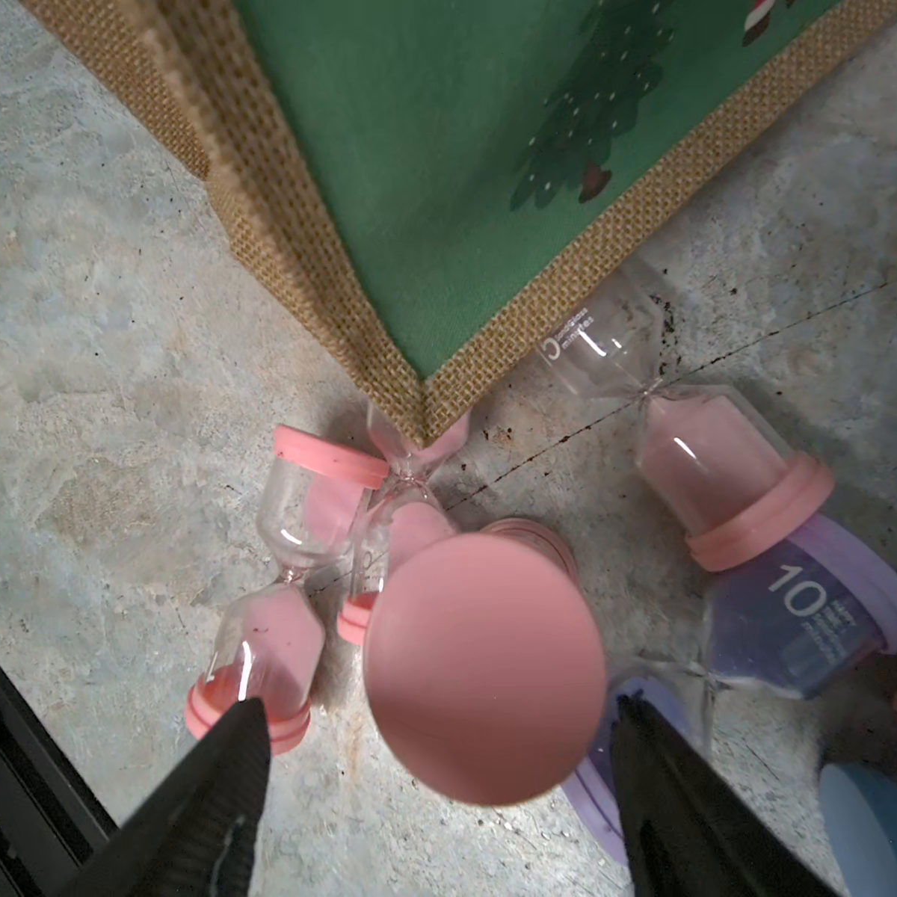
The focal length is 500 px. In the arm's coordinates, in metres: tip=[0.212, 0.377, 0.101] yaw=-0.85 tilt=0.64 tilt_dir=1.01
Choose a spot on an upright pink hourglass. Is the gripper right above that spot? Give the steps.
Upright pink hourglass: at (482, 667)
Where the gripper would land: (435, 730)
Error right in the picture ≈ 0.010 m
Error up in the picture ≈ 0.013 m
Picture right, in the arm's axes = (cos(yaw), sin(yaw)) = (cos(-0.85), sin(-0.85)) = (0.660, -0.751)
Picture up, in the arm's axes = (-sin(yaw), cos(yaw)) = (0.751, 0.660)
Move = error right * picture right + error up * picture up = 0.010 * (0.660, -0.751) + 0.013 * (0.751, 0.660) = (0.016, 0.001) m
Target = tip + move = (0.212, 0.377) + (0.016, 0.001) = (0.228, 0.378) m
Length of the move = sqrt(0.016^2 + 0.001^2) = 0.016 m
Lined up (within 0.02 m)? 0.016 < 0.02, so yes
